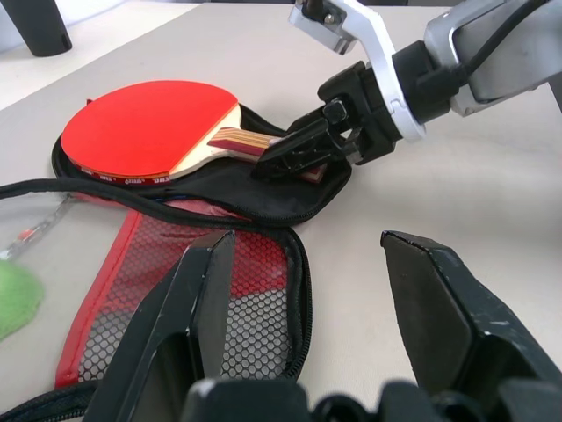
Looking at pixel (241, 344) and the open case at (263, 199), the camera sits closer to pixel (241, 344).
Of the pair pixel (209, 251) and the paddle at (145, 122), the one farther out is the paddle at (145, 122).
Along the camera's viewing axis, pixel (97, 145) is 28 cm out.
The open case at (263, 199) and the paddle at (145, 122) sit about 14 cm from each other.
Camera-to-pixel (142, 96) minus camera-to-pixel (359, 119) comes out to 12 cm.
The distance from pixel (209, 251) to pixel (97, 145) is 26 cm.
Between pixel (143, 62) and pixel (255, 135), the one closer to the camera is pixel (255, 135).
